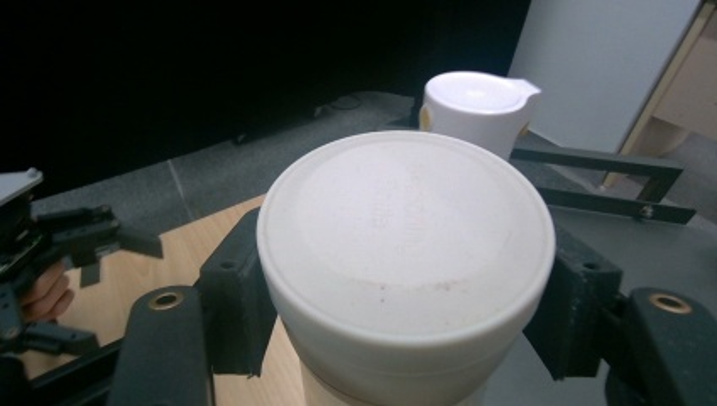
### I want to know how far the surface at <288, 288> is from the camera.
6.7 cm

### Where along the depth axis is the surface at <668, 43>, counting from the camera?
108.5 cm

### Which has the larger distance to the camera, the surface at <450, 367> or the surface at <536, 19>?
the surface at <536, 19>

### Q: distance between the surface at <624, 68> and the surface at <398, 137>?
147.7 cm

### Nearer to camera: the surface at <398, 137>, or the surface at <234, 288>?
the surface at <234, 288>

